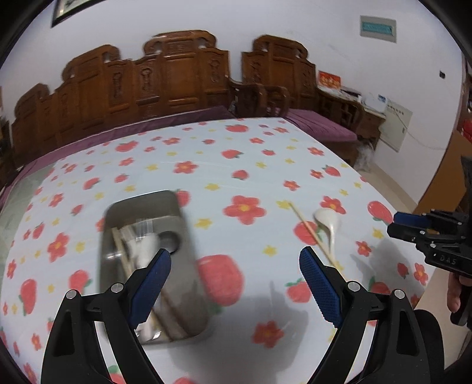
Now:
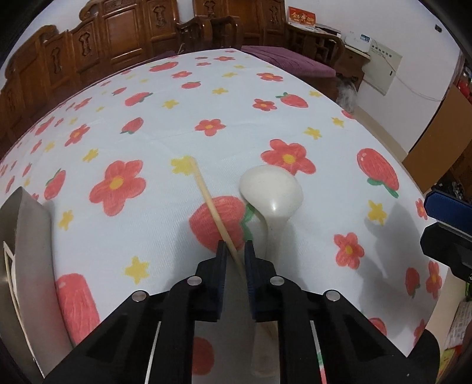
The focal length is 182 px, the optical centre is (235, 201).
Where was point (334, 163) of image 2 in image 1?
[354, 209]
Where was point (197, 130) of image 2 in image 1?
[285, 186]
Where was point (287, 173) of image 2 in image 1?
[335, 213]
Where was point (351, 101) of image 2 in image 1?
[369, 160]
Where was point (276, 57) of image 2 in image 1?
[310, 124]
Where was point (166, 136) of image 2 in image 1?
[268, 187]
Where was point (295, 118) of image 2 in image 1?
[334, 183]
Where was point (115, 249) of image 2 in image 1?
[254, 241]
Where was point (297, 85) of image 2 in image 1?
[333, 158]
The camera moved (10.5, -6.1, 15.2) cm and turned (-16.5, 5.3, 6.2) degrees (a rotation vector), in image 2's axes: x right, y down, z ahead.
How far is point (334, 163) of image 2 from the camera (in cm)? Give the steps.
Same point in image 1: (354, 209)
Lens distortion: too large to triangulate
Estimated depth ≈ 18.3 cm
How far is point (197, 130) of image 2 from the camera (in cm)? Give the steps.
Same point in image 1: (285, 186)
Lens distortion: too large to triangulate
Estimated depth ≈ 19.9 cm
